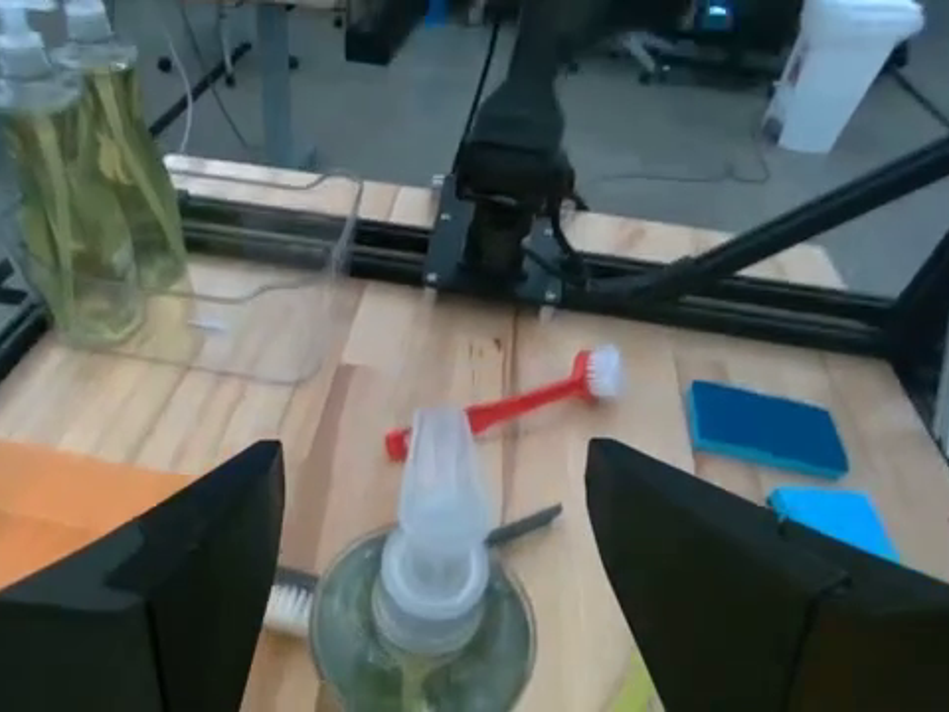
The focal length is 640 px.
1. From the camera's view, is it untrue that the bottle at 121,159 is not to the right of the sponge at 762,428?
No
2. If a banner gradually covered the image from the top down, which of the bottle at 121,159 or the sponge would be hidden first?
The bottle
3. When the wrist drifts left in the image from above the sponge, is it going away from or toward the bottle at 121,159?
Toward
